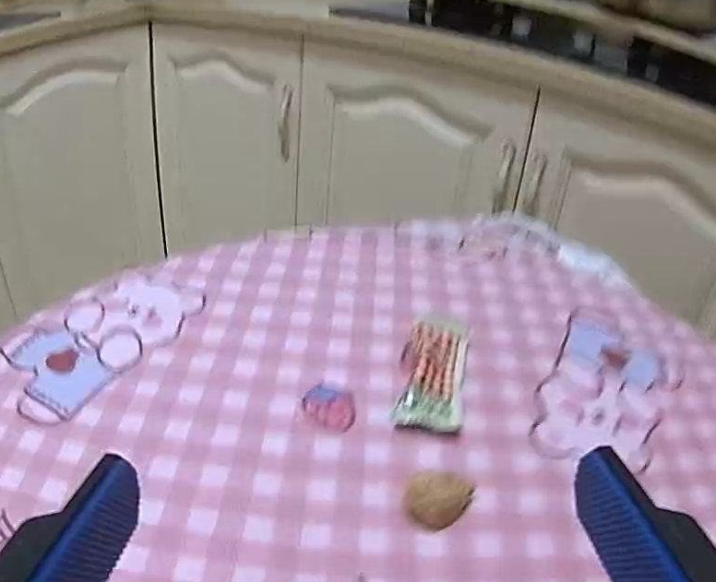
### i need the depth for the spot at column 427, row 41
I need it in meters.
0.773 meters

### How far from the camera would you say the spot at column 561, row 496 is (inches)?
9.6 inches

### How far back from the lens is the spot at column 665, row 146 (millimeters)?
660 millimeters

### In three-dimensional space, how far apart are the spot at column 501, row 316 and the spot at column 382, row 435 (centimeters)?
13.0 centimeters

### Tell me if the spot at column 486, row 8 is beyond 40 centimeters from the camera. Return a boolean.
true

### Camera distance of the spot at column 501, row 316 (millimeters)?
357 millimeters

